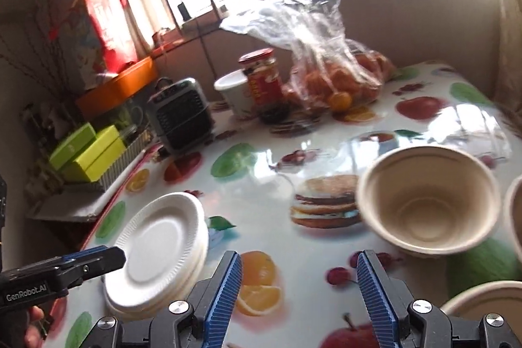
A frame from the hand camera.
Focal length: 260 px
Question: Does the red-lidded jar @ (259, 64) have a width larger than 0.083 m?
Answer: no

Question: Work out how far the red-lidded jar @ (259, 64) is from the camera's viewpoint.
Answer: 16.0 in

